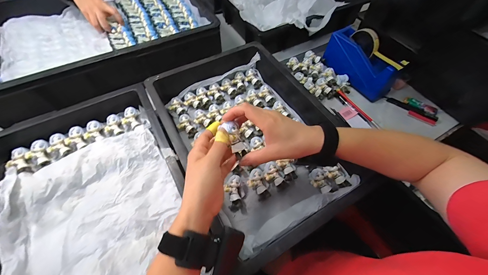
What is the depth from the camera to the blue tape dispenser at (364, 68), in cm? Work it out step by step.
Opposite edges: (330, 37), (388, 92)
Actual size across the line of sight ≈ 22.0 cm
Size in the image = √((388 − 330)² + (92 − 37)²) = 80 px
Focal length ≈ 210 px
Distance from the camera = focal length × actual size / size in the image = 210 × 22.0 / 80 = 57.8 cm
